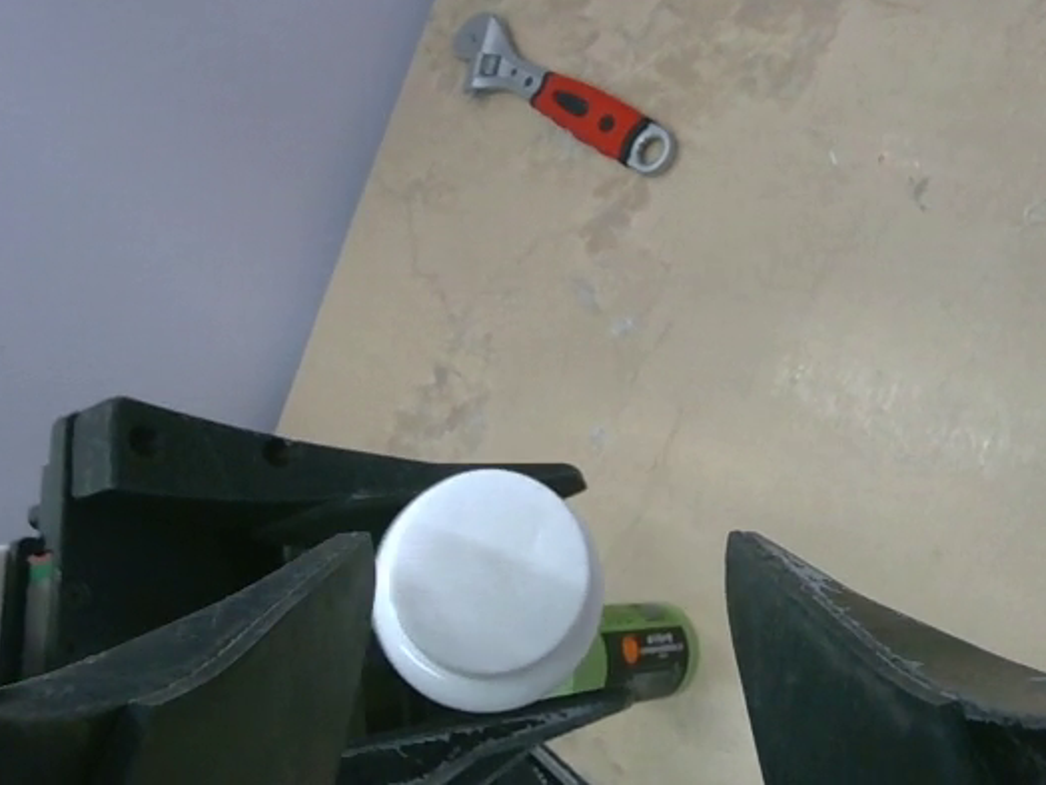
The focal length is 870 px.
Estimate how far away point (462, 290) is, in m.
0.65
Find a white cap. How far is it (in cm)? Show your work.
Location: (490, 590)
Edges: (488, 470), (488, 712)
Span in pixels = 712 - 470 = 242 px
Physical span ≈ 4.5 cm
Distance = focal length × physical span / span in pixels = 870 × 4.5 / 242 = 16.2 cm
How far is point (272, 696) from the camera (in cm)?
8.5
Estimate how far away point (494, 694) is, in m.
0.16
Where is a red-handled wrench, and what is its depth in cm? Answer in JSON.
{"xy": [595, 116], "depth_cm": 58.1}
